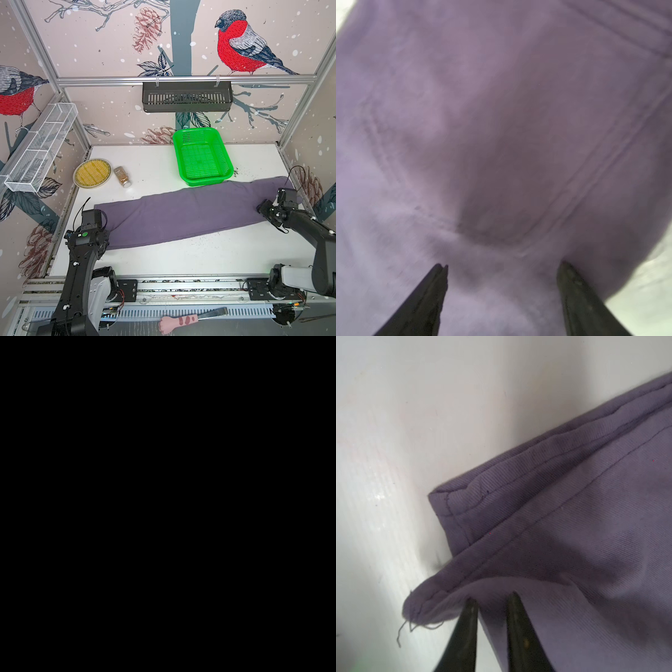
the trousers at column 628, row 512 offset from the jaw tips along pointing direction (cm):
5
fingertip-to-trousers at column 628, row 512 lateral offset (cm; positive means left):
-9
Aim at the trousers at column 628, row 512 image vertical direction:
up
